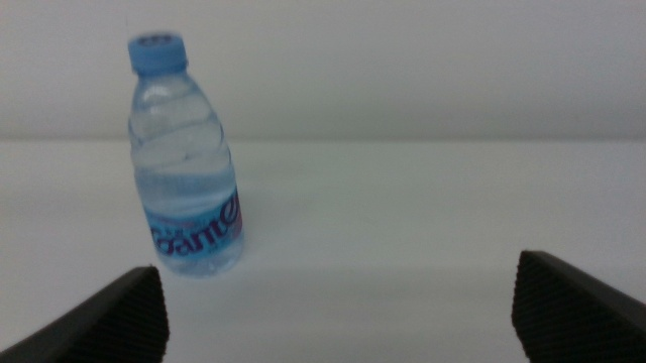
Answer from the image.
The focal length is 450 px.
Would a small move of the gripper to the camera's left take it farther from the blue label seen at (192, 237)? No.
To centre the bottle seen at (205, 201) in the photo, should the camera be panned right or left? Left.
